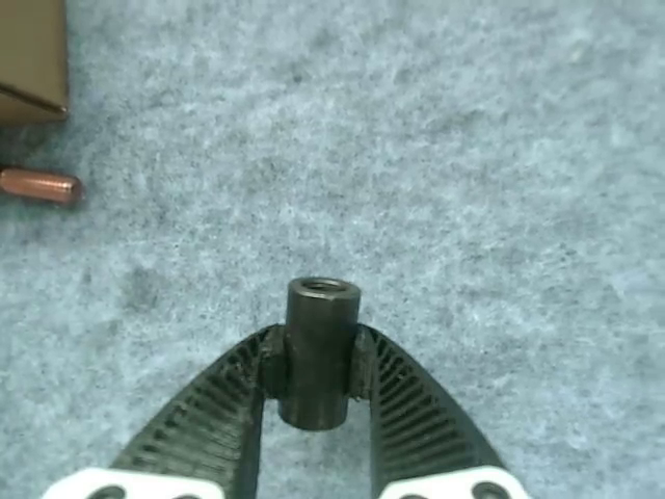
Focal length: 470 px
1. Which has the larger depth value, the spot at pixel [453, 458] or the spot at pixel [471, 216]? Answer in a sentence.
Of the spot at pixel [453, 458] and the spot at pixel [471, 216], the one with the larger depth is the spot at pixel [471, 216].
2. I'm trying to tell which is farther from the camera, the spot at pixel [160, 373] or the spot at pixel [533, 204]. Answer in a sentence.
When the spot at pixel [160, 373] and the spot at pixel [533, 204] are compared by camera distance, the farther is the spot at pixel [160, 373].
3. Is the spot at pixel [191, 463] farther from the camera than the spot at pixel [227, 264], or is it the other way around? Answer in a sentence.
Seen from the camera, of the spot at pixel [191, 463] and the spot at pixel [227, 264] the further one is the spot at pixel [227, 264].
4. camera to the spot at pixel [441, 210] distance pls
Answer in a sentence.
In this image, the depth of the spot at pixel [441, 210] is roughly 140 millimeters.
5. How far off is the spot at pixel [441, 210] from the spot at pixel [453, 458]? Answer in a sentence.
Measured point to point, the spot at pixel [453, 458] and the spot at pixel [441, 210] are 77 millimeters apart.
